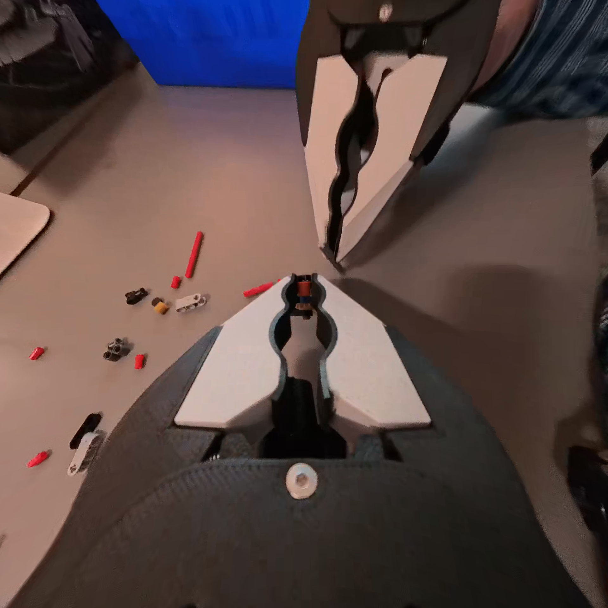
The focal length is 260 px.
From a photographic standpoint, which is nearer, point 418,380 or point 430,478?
point 430,478

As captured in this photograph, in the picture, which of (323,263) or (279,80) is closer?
(323,263)

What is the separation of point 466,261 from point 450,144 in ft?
0.397

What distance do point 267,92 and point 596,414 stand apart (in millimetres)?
413

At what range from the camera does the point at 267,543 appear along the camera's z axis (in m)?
0.042

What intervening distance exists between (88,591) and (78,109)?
1.941 ft

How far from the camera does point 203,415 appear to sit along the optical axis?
0.212 feet

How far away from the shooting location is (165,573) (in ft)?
0.127

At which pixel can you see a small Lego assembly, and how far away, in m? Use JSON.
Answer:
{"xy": [303, 290], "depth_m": 0.138}

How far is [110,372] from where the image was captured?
0.627 ft

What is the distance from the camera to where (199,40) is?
11.53 inches

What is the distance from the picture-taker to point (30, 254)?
0.883ft

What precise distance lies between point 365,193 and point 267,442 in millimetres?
151

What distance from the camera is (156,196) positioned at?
270mm

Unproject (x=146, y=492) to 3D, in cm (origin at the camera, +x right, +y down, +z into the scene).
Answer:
(-3.1, 3.7, 5.1)

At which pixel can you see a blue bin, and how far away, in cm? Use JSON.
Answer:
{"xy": [210, 42], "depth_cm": 29.1}

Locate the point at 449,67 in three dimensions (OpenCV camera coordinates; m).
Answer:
(0.063, -0.103, 0.111)

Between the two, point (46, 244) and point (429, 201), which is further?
point (46, 244)

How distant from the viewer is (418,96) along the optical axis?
0.117 meters
